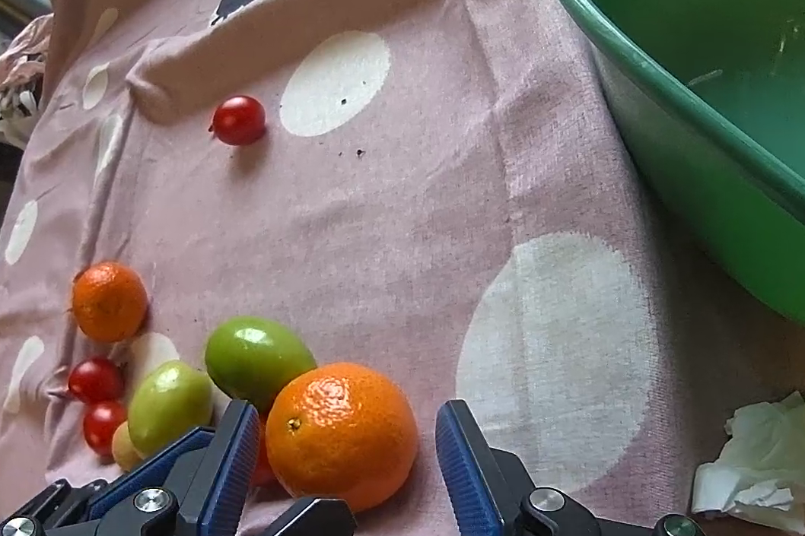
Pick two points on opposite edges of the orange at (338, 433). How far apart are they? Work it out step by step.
Real span ≈ 4.3 cm
Edge pixels: (268, 415), (416, 453)
Span in pixels = √((416 - 268)² + (453 - 415)²) = 153 px
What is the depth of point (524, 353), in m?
0.123
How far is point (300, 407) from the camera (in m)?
0.126
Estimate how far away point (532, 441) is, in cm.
11.4
